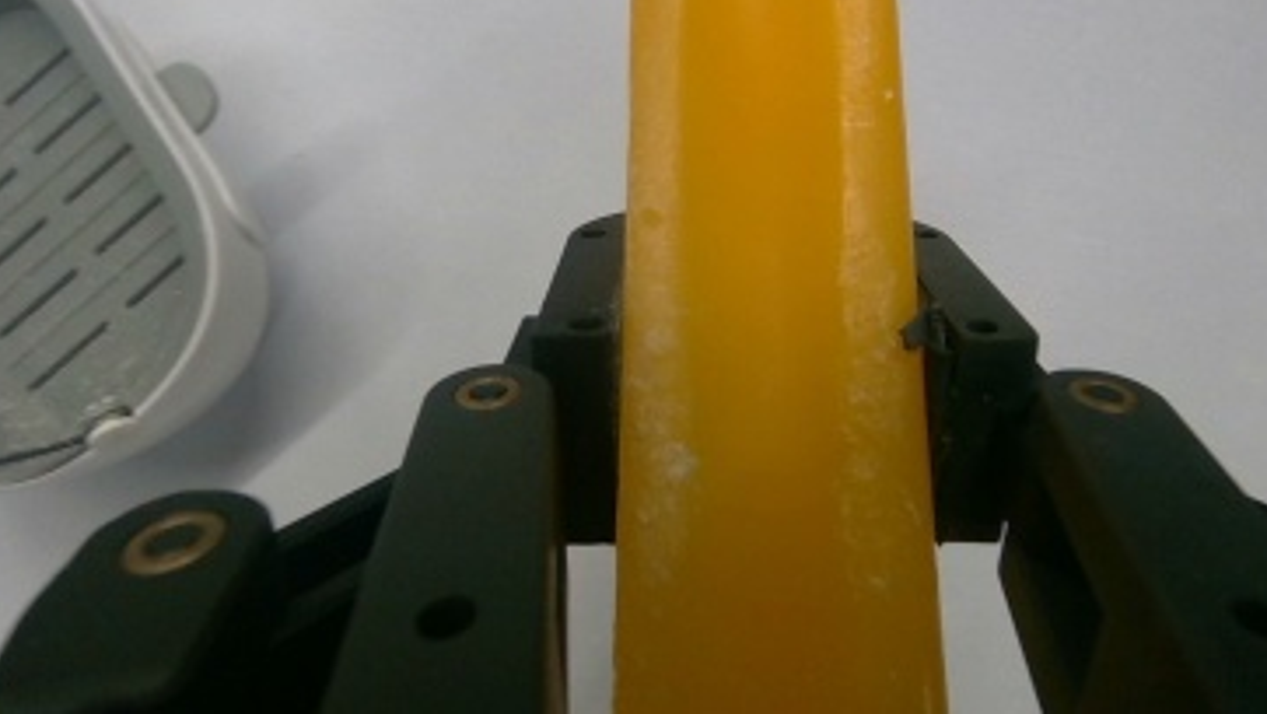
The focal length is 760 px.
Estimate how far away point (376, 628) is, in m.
0.05
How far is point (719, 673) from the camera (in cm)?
7.2
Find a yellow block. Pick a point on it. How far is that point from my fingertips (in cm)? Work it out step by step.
Where the fingertips would meet: pixel (737, 261), depth ≈ 10.8 cm
Yellow block: pixel (778, 617), depth ≈ 7.3 cm
Ahead = object depth - fingertip depth = 7.3 - 10.8 = -3.5 cm
Right of the fingertips ≈ 0.3 cm
Down from the fingertips ≈ 3.6 cm
Straight-line distance = √(ahead² + right² + down²) = √((-3.5)² + 0.3² + 3.6²) = 5.0 cm
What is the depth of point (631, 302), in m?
0.08
